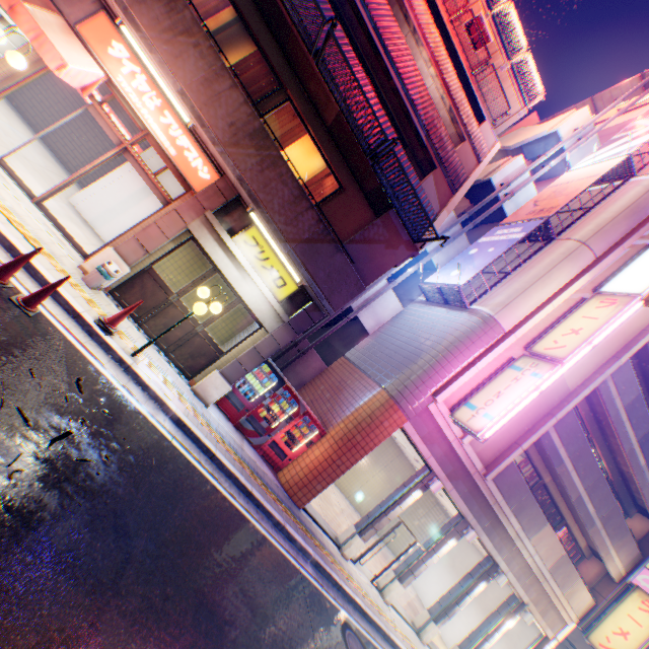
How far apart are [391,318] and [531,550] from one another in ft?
36.2

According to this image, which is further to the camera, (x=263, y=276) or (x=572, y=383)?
(x=572, y=383)

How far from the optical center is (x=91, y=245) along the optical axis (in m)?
9.48

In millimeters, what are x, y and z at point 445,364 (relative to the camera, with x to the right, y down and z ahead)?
(4087, 1351, 10945)

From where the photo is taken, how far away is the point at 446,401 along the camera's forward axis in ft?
36.4

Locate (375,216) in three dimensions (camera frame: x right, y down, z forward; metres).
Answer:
(1.55, -3.26, 9.80)

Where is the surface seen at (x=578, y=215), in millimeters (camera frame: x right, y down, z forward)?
(10366, -4449, 13242)

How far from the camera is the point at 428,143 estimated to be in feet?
35.3

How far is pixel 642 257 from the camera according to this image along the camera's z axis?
38.3 ft

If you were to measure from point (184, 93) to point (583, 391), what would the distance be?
15778mm

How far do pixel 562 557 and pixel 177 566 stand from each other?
16.6m

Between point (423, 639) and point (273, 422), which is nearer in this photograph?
point (273, 422)

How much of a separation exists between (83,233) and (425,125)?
11.2 meters

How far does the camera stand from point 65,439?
4320 mm

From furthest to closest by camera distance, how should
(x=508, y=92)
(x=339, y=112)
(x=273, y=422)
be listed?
(x=508, y=92)
(x=273, y=422)
(x=339, y=112)

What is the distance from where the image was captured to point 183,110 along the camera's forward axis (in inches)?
289

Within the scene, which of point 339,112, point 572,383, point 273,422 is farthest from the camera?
point 572,383

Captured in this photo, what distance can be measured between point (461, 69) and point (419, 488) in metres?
18.0

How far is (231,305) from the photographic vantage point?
8.98 meters

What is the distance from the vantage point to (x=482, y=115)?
15.4 metres

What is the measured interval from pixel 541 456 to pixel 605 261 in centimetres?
852

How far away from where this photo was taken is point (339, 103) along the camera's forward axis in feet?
25.4

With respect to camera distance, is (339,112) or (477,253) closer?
(339,112)
